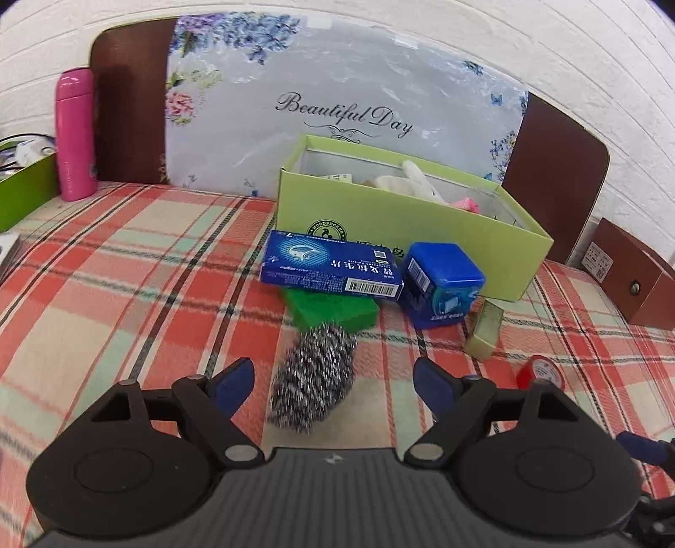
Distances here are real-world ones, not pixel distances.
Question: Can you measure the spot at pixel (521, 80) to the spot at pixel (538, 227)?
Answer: 9.3 in.

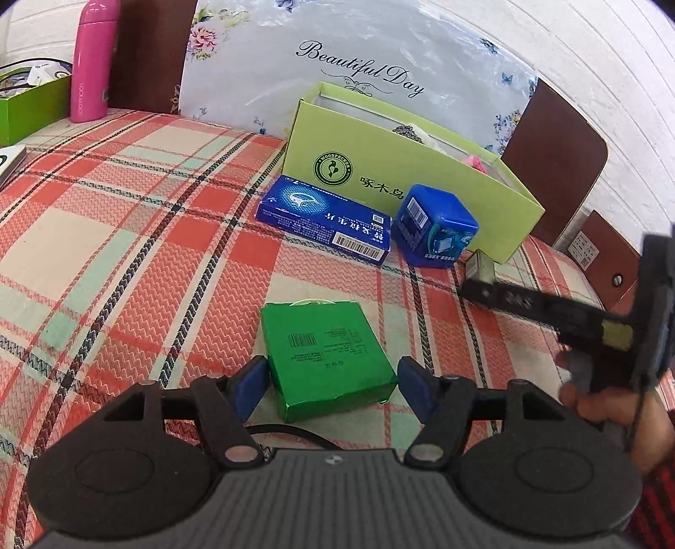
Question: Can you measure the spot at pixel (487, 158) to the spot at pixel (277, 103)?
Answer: 12.2 in.

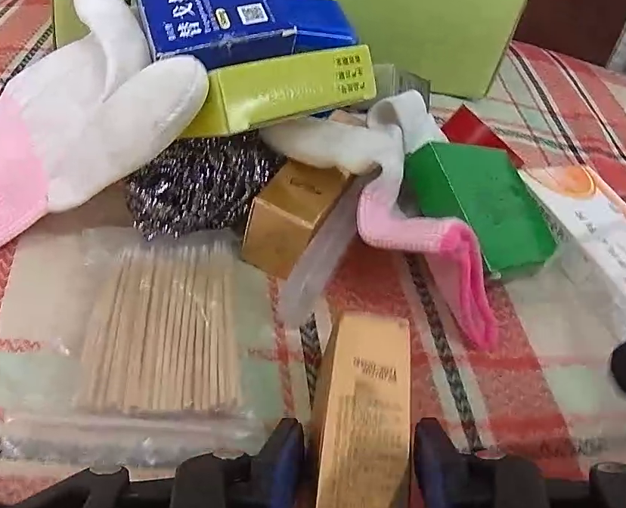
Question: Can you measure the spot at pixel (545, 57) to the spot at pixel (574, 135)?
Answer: 5.1 in.

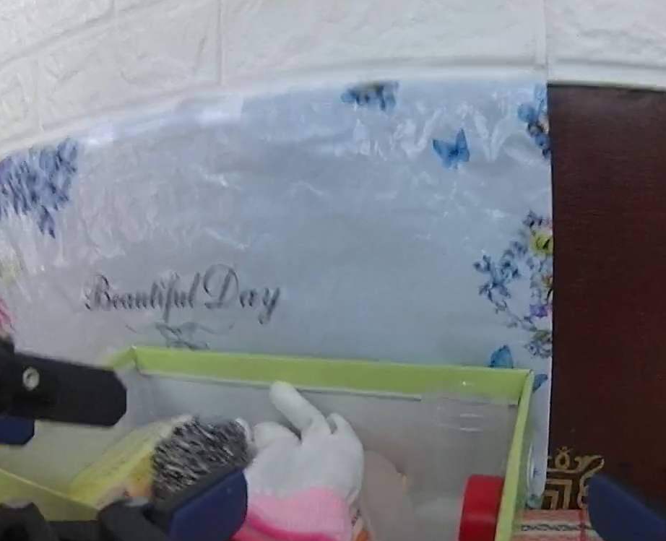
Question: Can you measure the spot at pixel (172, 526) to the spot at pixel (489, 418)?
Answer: 8.6 in.

